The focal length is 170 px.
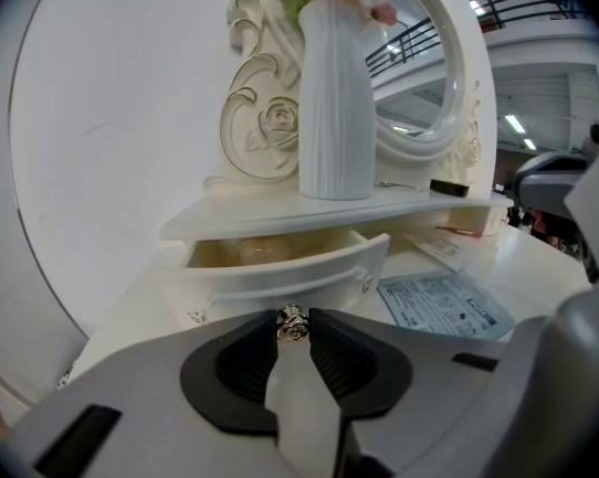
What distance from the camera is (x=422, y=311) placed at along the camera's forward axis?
132 millimetres

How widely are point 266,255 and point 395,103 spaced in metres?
0.357

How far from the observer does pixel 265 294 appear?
10.1cm

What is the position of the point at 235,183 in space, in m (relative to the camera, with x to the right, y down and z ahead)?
(-0.089, -0.078, 0.218)

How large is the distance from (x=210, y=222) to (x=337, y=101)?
15.8 centimetres

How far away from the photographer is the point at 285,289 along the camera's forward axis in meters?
0.103

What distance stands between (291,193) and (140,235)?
0.268 meters

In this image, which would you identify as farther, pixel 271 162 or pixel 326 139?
pixel 271 162

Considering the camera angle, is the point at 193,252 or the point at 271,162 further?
the point at 271,162

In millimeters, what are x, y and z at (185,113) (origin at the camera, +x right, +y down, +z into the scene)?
(-156, -173, 166)

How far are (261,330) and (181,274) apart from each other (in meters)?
0.063

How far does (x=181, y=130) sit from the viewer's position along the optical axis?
17.5 cm

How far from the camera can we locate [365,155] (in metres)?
0.152

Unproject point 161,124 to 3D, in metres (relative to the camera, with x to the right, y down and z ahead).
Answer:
(-0.195, -0.163, 0.164)

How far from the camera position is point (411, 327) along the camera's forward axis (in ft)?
0.396

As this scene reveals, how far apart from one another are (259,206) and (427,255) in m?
0.255

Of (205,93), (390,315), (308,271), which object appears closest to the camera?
(308,271)

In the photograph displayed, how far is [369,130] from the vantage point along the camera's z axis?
144 mm

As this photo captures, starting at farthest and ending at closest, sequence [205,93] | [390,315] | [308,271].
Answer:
[205,93] → [390,315] → [308,271]

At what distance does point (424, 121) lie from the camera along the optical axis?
0.876 feet

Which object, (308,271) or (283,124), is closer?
(308,271)

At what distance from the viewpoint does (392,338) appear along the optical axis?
63mm

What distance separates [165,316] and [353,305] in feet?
0.601
